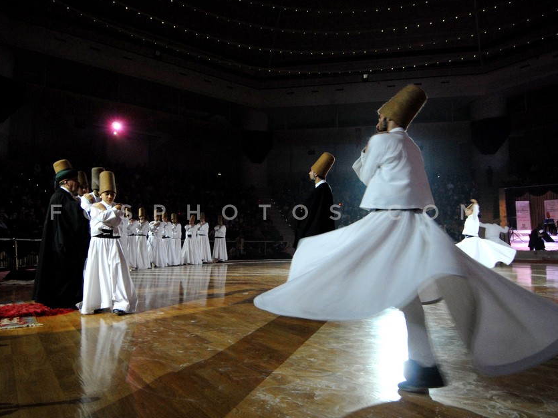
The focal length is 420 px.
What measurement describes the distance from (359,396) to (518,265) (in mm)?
13847

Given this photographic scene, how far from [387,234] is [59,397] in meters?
1.82

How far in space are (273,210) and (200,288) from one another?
1576cm

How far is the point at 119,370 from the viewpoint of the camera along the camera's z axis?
2.46 metres

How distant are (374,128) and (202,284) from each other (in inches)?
734

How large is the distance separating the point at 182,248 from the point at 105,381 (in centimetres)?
1304

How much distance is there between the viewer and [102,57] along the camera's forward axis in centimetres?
1728

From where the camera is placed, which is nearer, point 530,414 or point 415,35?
point 530,414

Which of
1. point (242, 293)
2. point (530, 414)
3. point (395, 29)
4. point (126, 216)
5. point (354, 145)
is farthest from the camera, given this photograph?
point (354, 145)

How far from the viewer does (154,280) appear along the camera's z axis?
837 centimetres

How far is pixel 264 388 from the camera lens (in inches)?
85.1

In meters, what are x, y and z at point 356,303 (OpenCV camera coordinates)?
(0.36, 0.44, 1.98)

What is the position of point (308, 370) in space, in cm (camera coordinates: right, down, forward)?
(17, 95, 249)

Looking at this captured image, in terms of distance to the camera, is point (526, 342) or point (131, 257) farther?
point (131, 257)

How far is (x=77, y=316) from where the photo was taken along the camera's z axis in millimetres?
4445

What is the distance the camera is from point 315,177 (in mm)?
5522

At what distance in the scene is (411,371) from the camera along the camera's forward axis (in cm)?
215

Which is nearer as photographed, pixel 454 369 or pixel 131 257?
pixel 454 369

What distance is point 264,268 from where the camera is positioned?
12.1 metres

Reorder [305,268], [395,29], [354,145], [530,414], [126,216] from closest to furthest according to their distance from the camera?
[530,414], [305,268], [126,216], [395,29], [354,145]

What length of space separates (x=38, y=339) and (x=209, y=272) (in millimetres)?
7045

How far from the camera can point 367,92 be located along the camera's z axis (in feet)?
72.1

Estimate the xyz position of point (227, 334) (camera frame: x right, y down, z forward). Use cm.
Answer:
(-42, 103, 347)
